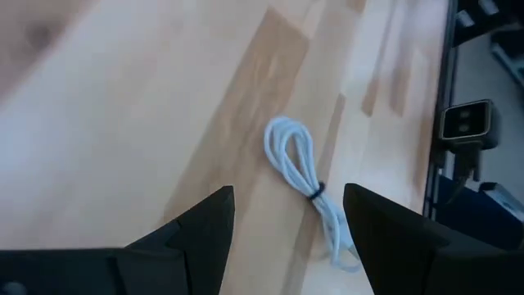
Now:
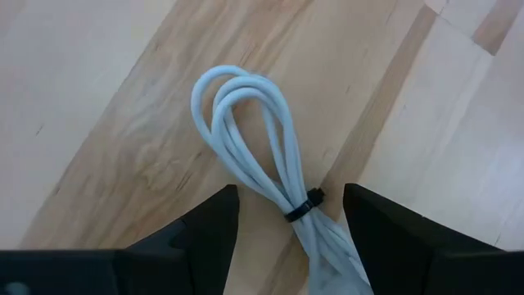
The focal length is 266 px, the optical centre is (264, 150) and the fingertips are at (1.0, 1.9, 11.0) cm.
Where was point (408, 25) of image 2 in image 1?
[334, 104]
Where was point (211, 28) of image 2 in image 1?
[243, 109]
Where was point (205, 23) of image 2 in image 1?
[241, 104]
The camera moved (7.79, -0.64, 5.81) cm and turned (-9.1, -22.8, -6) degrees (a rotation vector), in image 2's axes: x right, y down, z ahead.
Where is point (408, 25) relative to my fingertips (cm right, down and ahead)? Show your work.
In image 1: (334, 104)
Lens distortion: small
Without the rotation = (334, 104) rotated by (9.1, 22.8, 6) degrees = (484, 59)
Parallax in x = 484 - 408 = 76 px
Pixels from centre = 484 - 264 = 220 px
Depth = (focal length * move right - pixels from centre * move ahead) / parallax = (266 * 7.79 - 220 * 5.81) / 76 = (2072.14 - 1278.2) / 76 = 793.94 / 76 = 10.4 cm
Right of the camera = (x - centre x) * depth / focal length = (408 - 264) * 10.4 / 266 = 5.6 cm
Down from the camera = (y - centre y) * depth / focal length = (25 - 150) * 10.4 / 266 = -4.9 cm
From the fingertips = (right, down, depth) - fingertips = (5.6, -4.9, 10.4) - (1.0, 1.9, 11.0) = (4.6, -6.8, -0.6) cm
Between the fingers? no
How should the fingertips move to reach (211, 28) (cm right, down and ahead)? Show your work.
In image 1: (243, 109)
Lens distortion: small
Without the rotation = (243, 109) rotated by (9.1, 22.8, 6) degrees = (361, 64)
Parallax in x = 361 - 211 = 150 px
Pixels from centre = 361 - 264 = 97 px
Depth = (focal length * move right - pixels from centre * move ahead) / parallax = (266 * 7.79 - 97 * 5.81) / 150 = (2072.14 - 563.57) / 150 = 1508.57 / 150 = 10.1 cm
Right of the camera = (x - centre x) * depth / focal length = (211 - 264) * 10.1 / 266 = -2.0 cm
Down from the camera = (y - centre y) * depth / focal length = (28 - 150) * 10.1 / 266 = -4.6 cm
From the fingertips = (right, down, depth) - fingertips = (-2.0, -4.6, 10.1) - (1.0, 1.9, 11.0) = (-3.0, -6.5, -0.9) cm
Between the fingers? no
